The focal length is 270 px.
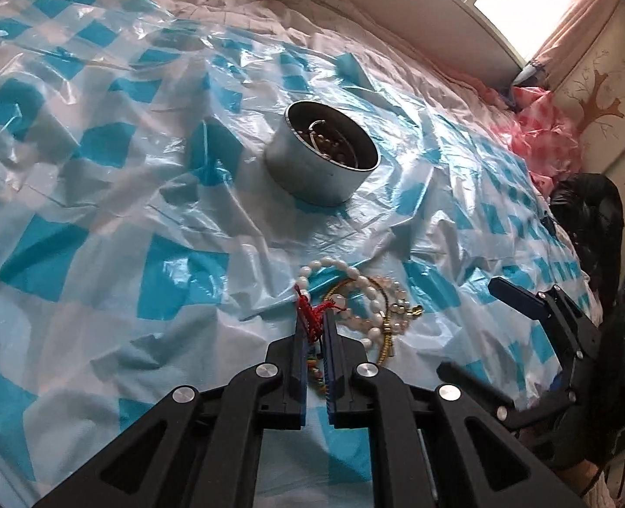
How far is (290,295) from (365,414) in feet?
0.354

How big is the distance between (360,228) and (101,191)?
21.3 cm

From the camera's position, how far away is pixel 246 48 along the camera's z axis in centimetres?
35.6

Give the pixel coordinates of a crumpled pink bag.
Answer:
[538, 136]

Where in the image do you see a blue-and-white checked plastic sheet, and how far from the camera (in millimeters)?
(95,236), 127 millimeters

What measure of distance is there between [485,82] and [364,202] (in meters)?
1.426

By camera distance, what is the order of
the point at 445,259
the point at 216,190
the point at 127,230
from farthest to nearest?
the point at 445,259 → the point at 216,190 → the point at 127,230

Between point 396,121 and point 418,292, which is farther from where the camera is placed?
point 396,121

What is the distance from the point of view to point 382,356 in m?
0.165

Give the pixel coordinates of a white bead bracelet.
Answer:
[359, 277]

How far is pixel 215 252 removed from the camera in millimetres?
171

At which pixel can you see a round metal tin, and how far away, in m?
(313, 171), 0.206 m

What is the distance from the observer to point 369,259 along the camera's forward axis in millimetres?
211

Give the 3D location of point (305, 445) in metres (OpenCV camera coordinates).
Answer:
(-0.003, 0.101, 0.116)

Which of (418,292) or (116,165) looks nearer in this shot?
(116,165)

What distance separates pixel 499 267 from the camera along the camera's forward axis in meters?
0.326

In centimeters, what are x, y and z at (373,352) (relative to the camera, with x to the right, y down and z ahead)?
(4.1, 6.6, 16.7)

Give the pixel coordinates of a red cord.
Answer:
(313, 310)

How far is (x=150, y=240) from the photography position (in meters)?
0.147

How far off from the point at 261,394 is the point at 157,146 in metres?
0.198

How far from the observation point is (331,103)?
13.85 inches

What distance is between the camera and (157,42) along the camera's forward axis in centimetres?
26.1
